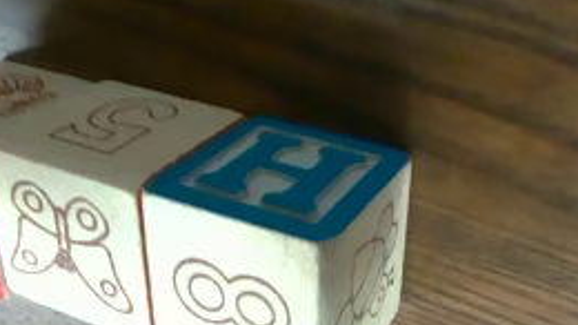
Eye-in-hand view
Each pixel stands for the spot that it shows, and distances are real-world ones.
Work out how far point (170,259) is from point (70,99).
About 4.4 centimeters.
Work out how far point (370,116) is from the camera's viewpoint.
About 11.6 centimeters.
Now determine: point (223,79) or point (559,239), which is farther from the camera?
Point (223,79).
